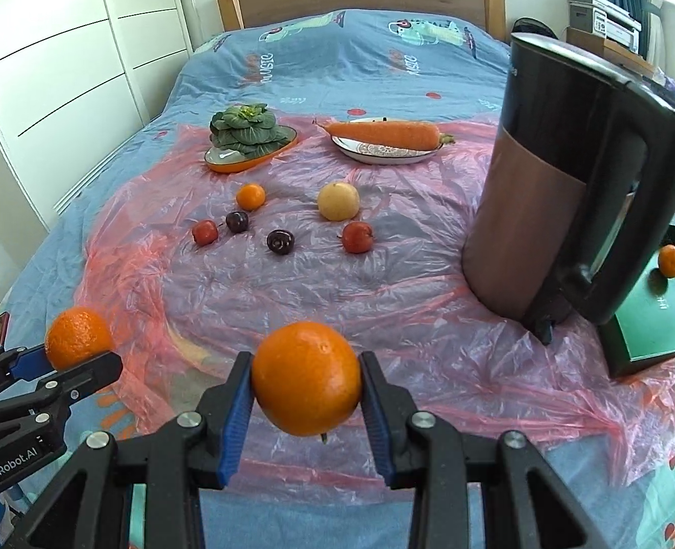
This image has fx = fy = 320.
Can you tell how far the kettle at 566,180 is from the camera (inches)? 6.4
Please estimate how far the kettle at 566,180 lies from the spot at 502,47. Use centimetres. 142.9
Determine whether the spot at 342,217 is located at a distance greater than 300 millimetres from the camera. Yes
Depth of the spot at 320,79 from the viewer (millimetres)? 889
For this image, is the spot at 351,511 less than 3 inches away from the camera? No
